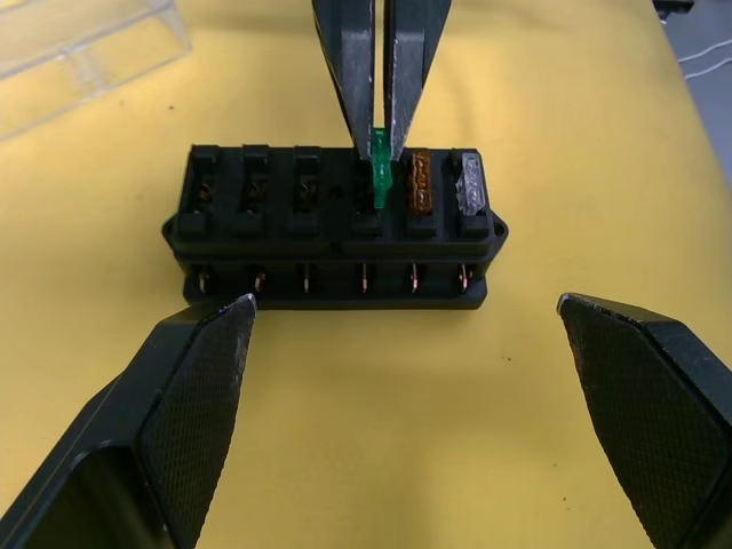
I'd like the distance from the camera to pixel 407,499. Answer in m. Leave out the unit.
Answer:
0.12
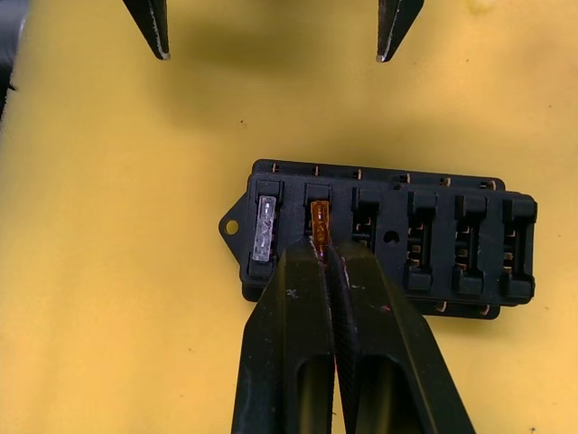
I'd like the distance from the camera to pixel 13,34. Answer in m. Leave out the unit.
Answer:
0.14
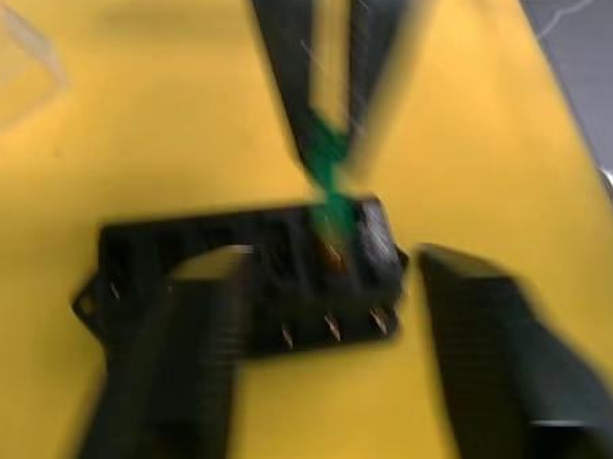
I'd like the distance from the camera to pixel 435,315. Answer in m. Leave out the unit.
Answer:
0.09
